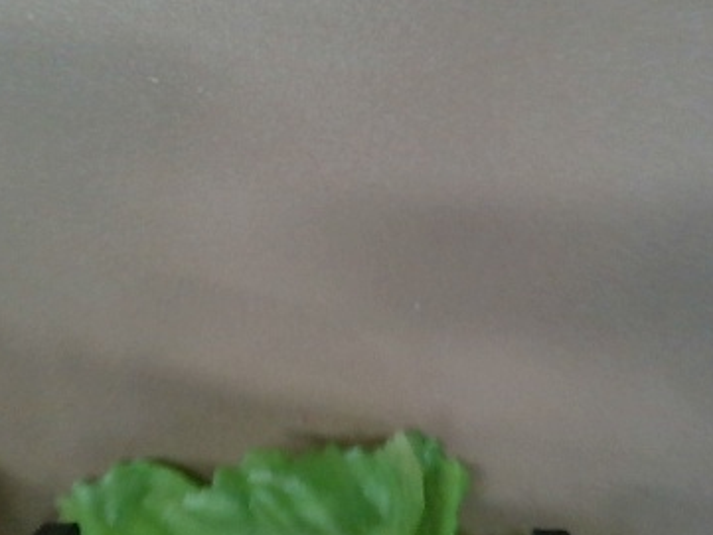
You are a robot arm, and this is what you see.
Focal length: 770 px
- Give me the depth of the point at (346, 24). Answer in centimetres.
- 17.0 cm.
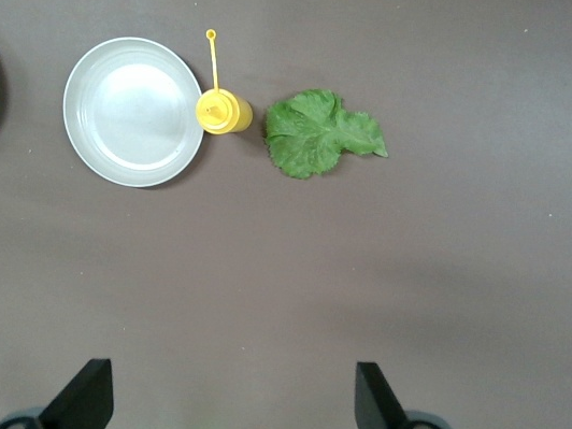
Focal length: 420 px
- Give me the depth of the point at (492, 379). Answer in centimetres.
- 64.8 cm.
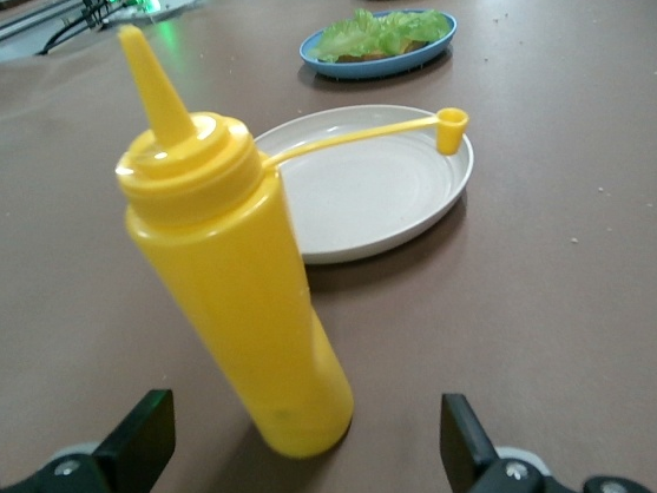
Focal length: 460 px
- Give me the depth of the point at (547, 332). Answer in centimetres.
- 22.9 cm.
